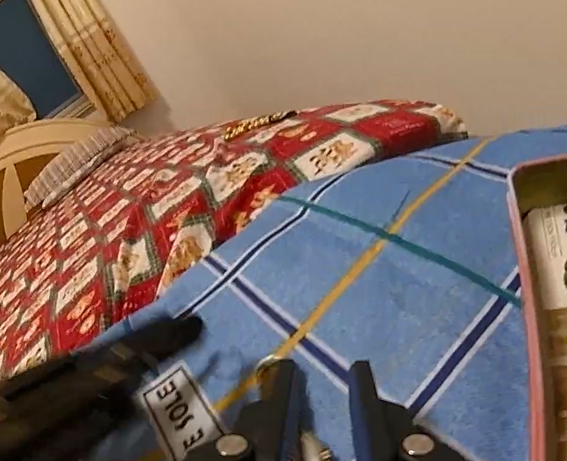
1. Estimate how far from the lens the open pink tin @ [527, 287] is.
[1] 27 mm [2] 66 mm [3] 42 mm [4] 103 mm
4
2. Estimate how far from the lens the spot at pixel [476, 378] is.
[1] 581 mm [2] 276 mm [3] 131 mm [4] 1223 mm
3
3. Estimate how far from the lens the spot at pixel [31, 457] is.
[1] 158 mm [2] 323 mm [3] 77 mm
3
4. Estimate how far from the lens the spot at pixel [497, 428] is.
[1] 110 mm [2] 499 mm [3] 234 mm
1
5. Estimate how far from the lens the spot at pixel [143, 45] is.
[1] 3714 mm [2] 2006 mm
2
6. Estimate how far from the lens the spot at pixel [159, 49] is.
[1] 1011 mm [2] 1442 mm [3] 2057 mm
3
